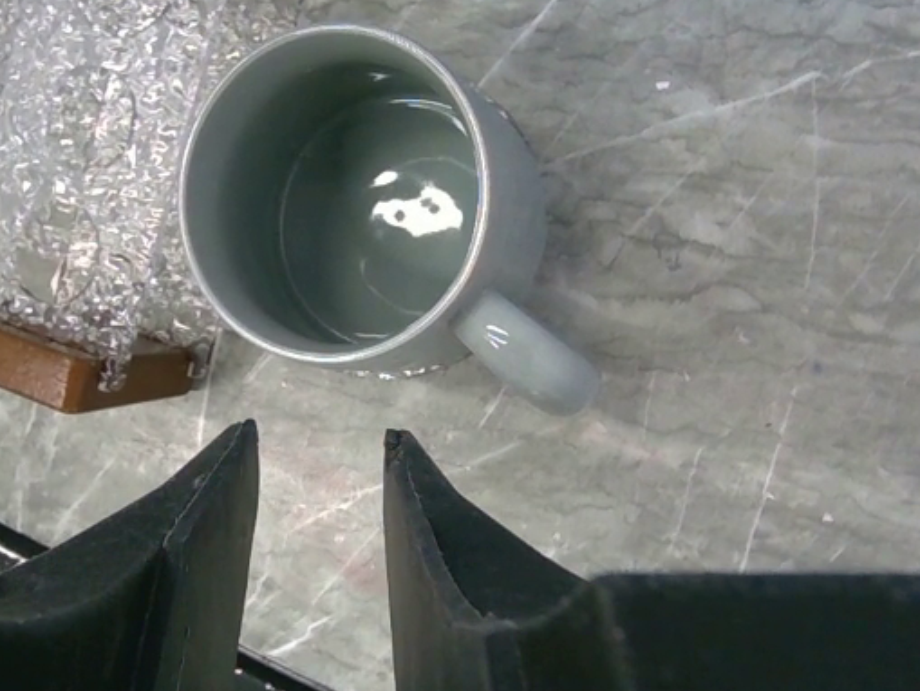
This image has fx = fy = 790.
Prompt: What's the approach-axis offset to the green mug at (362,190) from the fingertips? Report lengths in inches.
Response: approx. 5.8 inches

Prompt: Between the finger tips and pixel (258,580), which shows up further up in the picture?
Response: the finger tips

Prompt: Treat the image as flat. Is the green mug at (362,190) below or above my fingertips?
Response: above

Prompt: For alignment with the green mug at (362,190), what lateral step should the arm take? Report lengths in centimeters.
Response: right by 1.1 centimeters

